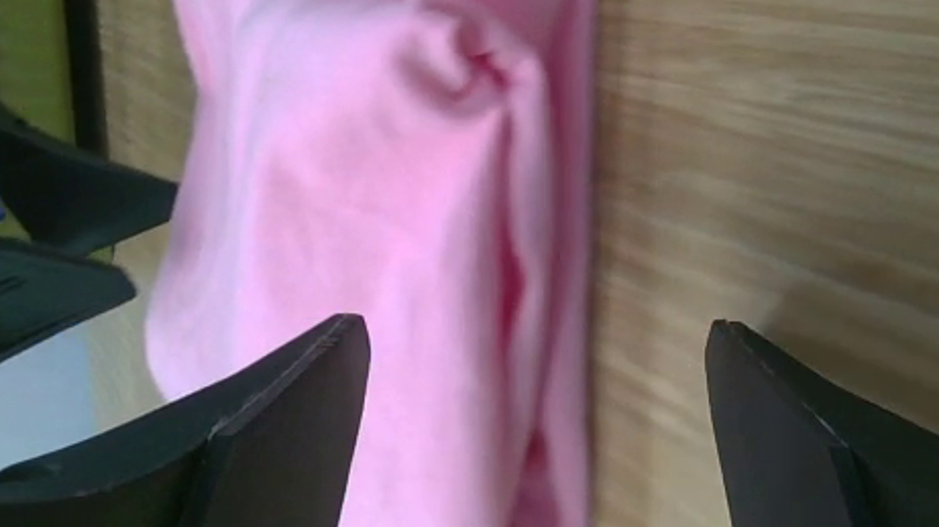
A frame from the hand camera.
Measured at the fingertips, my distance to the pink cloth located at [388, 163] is 5 centimeters.
